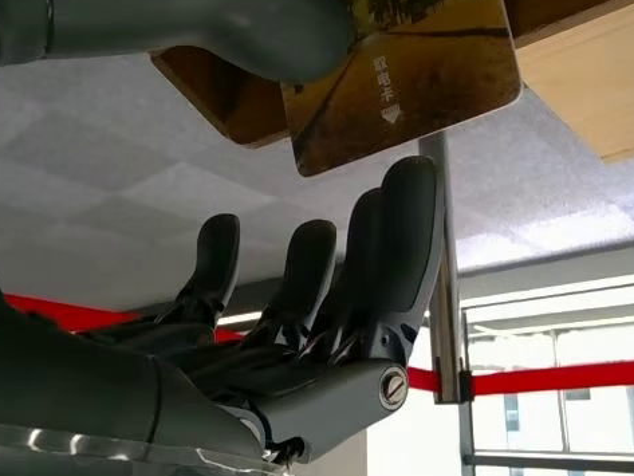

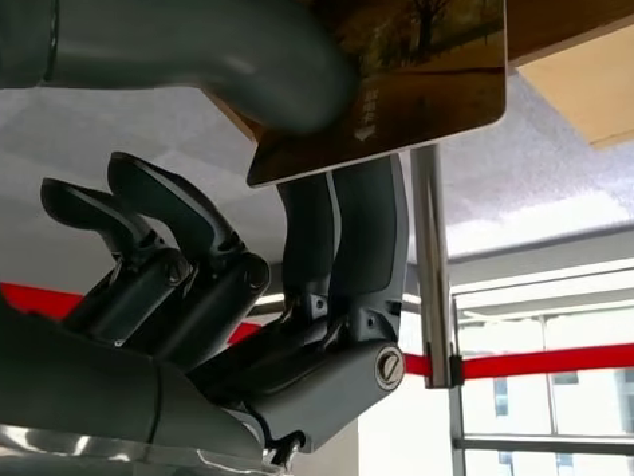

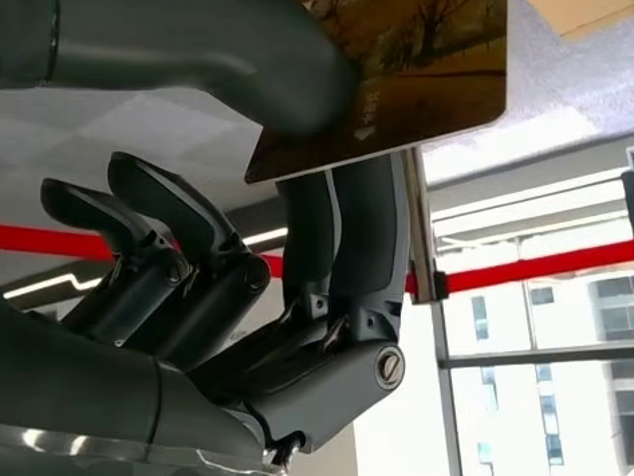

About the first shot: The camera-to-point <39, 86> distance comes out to 1.67 meters.
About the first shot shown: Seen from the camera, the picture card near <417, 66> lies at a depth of 0.12 meters.
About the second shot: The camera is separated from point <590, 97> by 0.39 meters.
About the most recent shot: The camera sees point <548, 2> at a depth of 0.43 meters.
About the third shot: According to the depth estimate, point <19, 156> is 2.48 meters from the camera.
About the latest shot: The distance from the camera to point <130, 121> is 2.25 meters.
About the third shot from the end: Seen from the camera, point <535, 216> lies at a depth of 2.51 meters.
